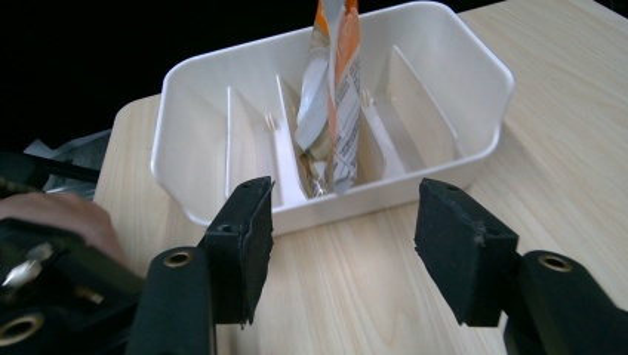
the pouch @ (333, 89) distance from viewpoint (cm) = 21
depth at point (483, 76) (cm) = 23
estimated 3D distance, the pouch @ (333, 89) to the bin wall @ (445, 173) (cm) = 10
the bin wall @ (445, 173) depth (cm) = 22
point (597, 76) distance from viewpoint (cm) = 31
